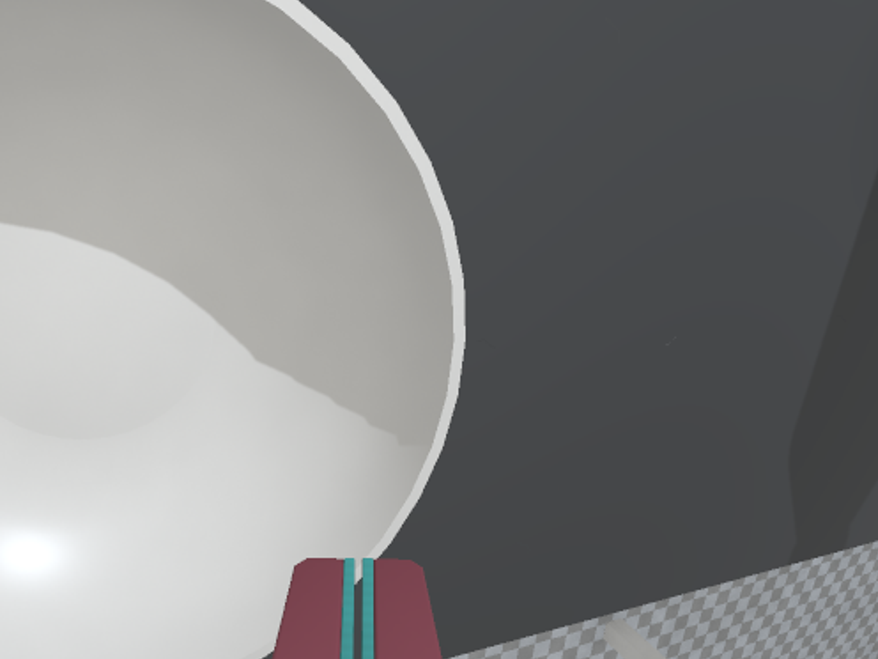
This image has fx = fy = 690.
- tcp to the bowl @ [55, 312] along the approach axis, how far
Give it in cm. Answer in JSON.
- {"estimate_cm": 8}
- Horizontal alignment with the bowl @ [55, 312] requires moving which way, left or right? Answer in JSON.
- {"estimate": "left"}
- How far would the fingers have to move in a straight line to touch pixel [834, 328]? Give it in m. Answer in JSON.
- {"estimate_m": 0.28}
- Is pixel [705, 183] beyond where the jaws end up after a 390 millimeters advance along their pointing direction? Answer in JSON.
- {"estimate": false}
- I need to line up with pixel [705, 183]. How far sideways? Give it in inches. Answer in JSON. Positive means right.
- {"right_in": 5}
